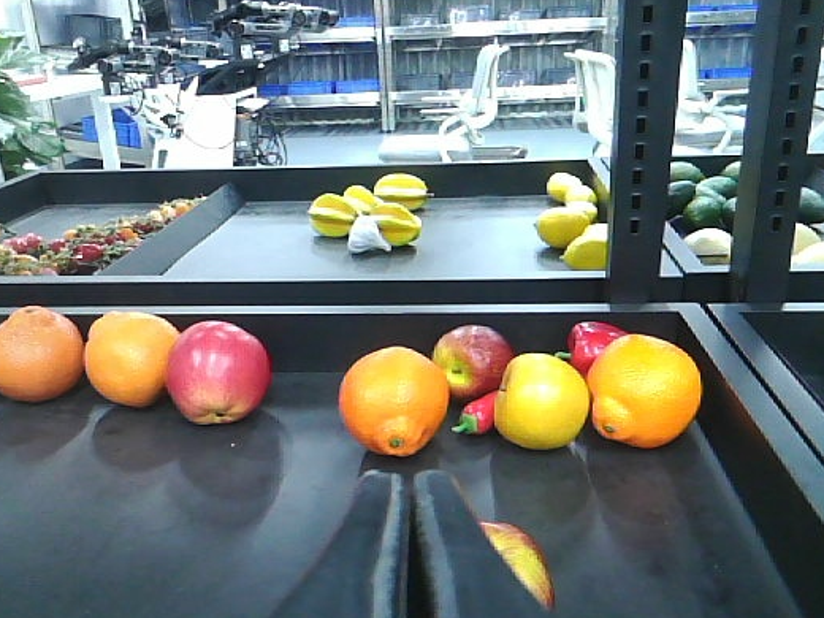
Please report the distance between the lens and the red apple located at (221, 363).
=> 0.716 m
Hey, how wide's the red apple located at (221, 363)?
=> 0.093 m
